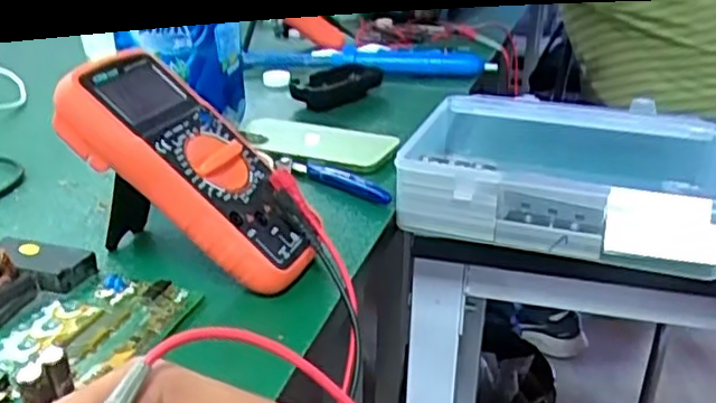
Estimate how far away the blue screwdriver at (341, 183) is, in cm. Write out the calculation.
Opposite edges: (281, 157), (392, 199)
Actual span parallel to the image plane ~ 9.2 cm
Span in pixels = sqrt((392 - 281)**2 + (199 - 157)**2) = 119 px
Focal length ~ 730 px
Distance from the camera = focal length * actual span / span in pixels = 730 * 9.2 / 119 = 56.4 cm
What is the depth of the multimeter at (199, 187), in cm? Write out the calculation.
Opposite edges: (69, 71), (303, 273)
Actual span parallel to the image plane ~ 18.2 cm
Span in pixels = sqrt((303 - 69)**2 + (273 - 71)**2) = 309 px
Distance from the camera = focal length * actual span / span in pixels = 730 * 18.2 / 309 = 43.0 cm
